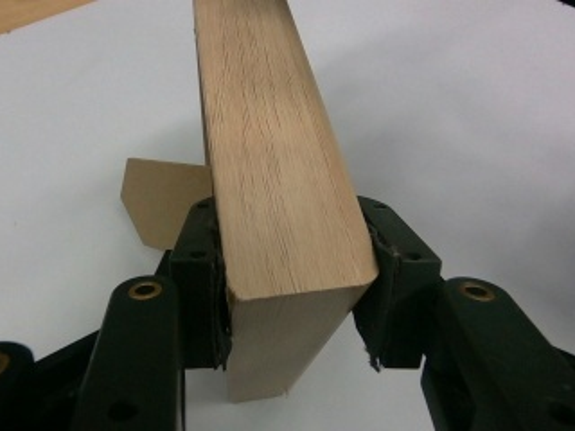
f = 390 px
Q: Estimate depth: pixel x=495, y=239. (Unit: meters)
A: 0.224
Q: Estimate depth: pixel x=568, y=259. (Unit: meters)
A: 0.224
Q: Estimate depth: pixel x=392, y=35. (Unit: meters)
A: 0.323
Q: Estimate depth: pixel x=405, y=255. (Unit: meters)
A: 0.075
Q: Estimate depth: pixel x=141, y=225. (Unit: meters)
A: 0.194
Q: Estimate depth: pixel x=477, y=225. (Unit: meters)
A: 0.228
